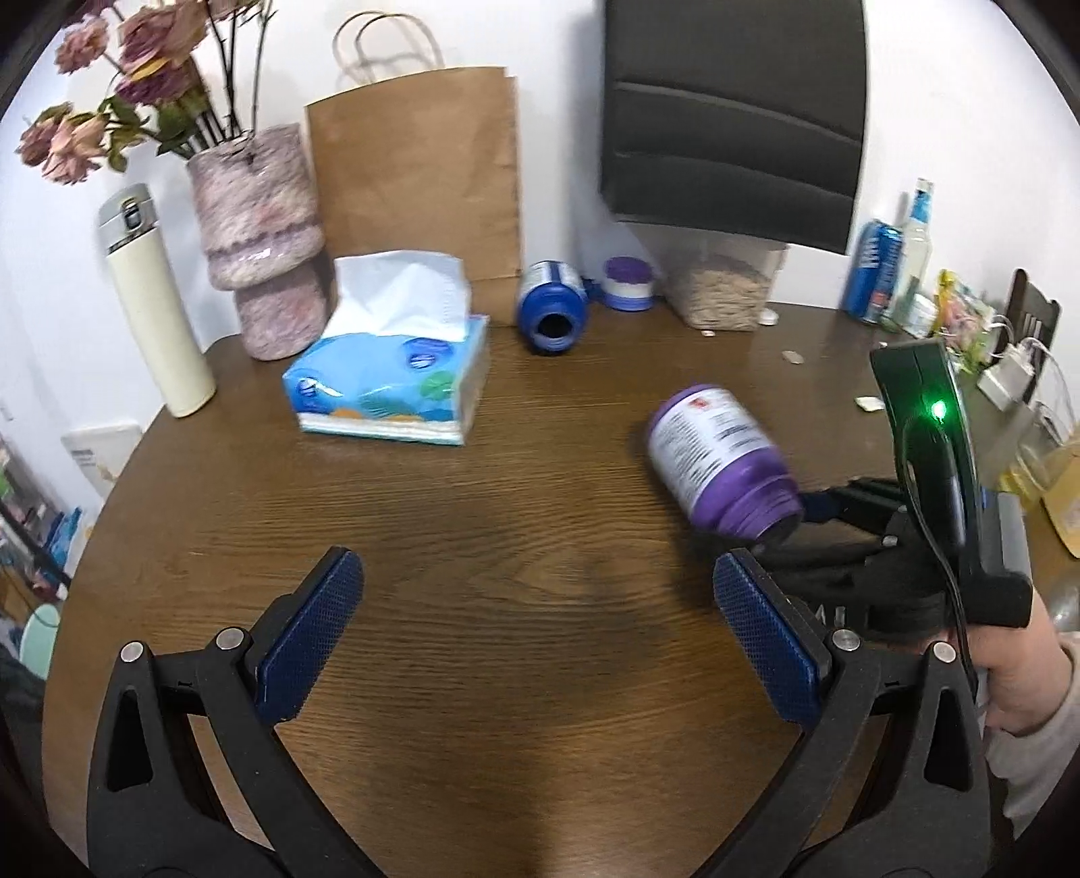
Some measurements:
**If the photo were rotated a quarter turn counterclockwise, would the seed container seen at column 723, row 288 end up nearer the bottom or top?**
top

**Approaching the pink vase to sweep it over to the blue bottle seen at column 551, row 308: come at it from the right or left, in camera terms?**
left

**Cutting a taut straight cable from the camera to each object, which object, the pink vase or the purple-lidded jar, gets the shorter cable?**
the pink vase

